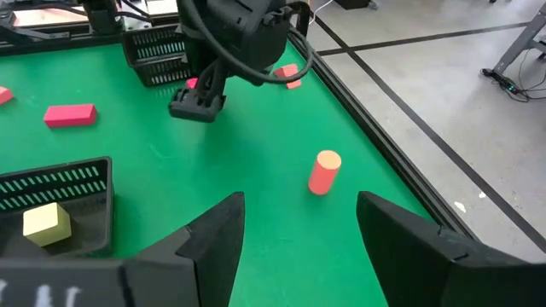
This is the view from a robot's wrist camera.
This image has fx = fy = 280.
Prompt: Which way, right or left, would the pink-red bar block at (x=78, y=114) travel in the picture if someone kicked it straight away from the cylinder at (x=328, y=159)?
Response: left

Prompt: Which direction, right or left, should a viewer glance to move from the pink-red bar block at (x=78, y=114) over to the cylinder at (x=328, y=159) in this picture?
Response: right

